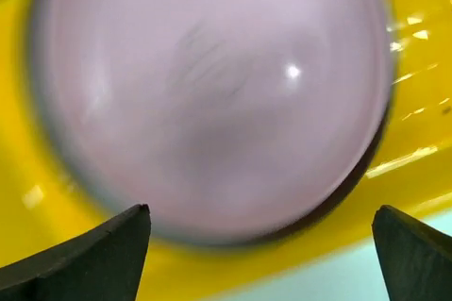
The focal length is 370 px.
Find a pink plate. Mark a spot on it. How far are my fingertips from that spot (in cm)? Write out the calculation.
Where the fingertips would meet: pixel (261, 213), depth ~ 14.9 cm
Pink plate: pixel (211, 64), depth ~ 20.4 cm
Forward = object depth - fingertip depth = 20.4 - 14.9 = 5.5 cm
Right of the fingertips ~ -2.8 cm
Down from the fingertips ~ -7.4 cm
Total distance = sqrt(forward**2 + right**2 + down**2) = sqrt(5.5**2 + (-2.8)**2 + (-7.4)**2) = 9.6 cm
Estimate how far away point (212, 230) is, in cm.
21.5
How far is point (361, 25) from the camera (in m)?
0.18
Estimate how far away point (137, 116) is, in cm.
21.2
